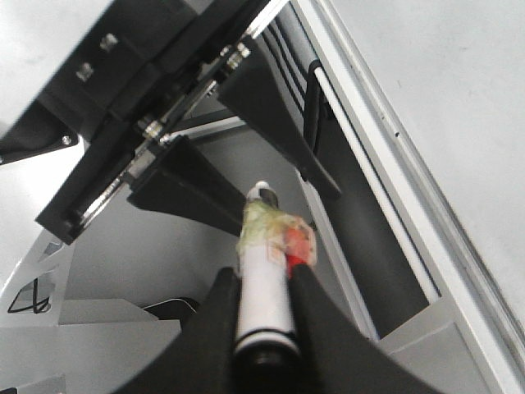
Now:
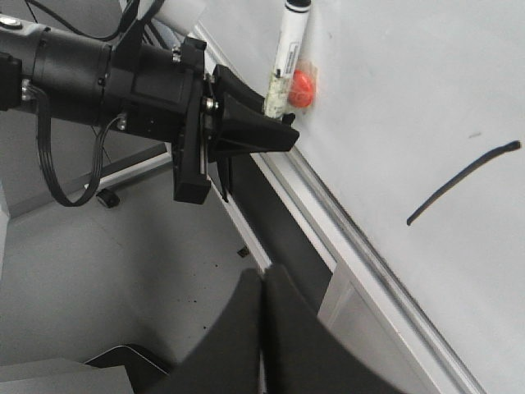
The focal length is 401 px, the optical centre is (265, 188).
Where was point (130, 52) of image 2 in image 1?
moved
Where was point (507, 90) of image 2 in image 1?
out of view
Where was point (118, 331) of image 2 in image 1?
[176, 282]
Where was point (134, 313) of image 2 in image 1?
[194, 268]
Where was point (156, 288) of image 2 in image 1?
[216, 248]
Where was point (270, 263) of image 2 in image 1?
[341, 254]
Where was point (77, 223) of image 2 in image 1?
hidden
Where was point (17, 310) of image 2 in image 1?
[89, 245]
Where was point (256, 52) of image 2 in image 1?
[390, 30]
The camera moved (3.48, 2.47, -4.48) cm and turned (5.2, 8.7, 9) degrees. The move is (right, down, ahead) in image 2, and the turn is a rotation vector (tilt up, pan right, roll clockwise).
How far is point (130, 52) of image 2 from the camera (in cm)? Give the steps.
Match in image 1: it moved, so can't triangulate
Depth ≈ 23.5 cm
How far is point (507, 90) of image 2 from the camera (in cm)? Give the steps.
Match in image 1: out of view, so can't triangulate
Depth ≈ 15.3 cm
